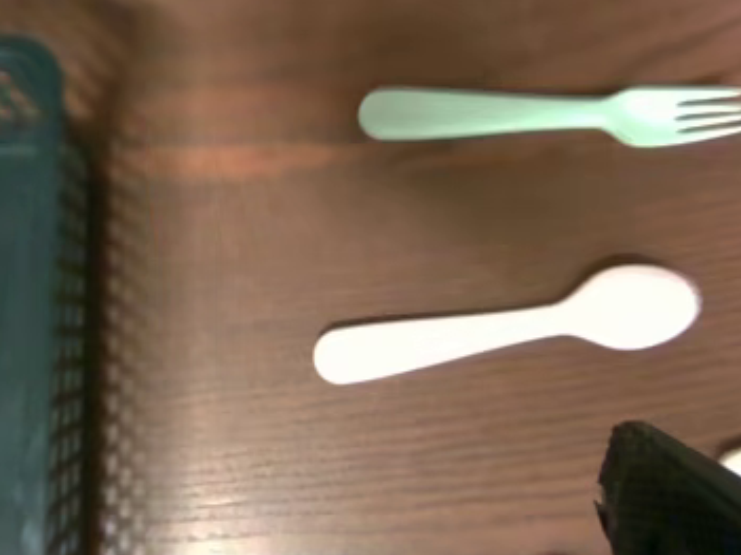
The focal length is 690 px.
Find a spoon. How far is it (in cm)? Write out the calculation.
Position in the image: (630, 307)
Endpoints: (317, 344), (698, 299)
Apparent size = √((698 − 317)² + (344 − 299)²) = 384 px
Physical size ≈ 16.0 cm
Depth = focal length × physical size ÷ apparent size = 690 × 16.0 ÷ 384 = 28.8 cm
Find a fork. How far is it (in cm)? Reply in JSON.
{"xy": [653, 115], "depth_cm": 29.6}
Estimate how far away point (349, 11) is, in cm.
31.5
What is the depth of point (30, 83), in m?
0.239
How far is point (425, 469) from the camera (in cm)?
27.9
